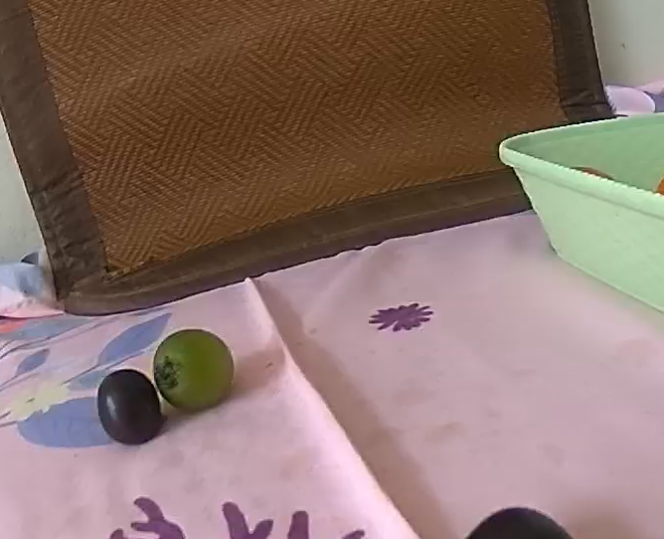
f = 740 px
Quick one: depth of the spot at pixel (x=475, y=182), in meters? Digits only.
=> 0.448
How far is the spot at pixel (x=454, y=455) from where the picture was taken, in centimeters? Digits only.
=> 20.4
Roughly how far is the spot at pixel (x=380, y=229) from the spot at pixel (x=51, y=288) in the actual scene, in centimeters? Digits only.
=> 20.5
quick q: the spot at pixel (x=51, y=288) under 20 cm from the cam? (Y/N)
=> N
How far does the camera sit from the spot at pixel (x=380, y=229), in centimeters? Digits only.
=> 41.2
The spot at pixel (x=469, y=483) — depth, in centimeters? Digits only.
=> 19.1
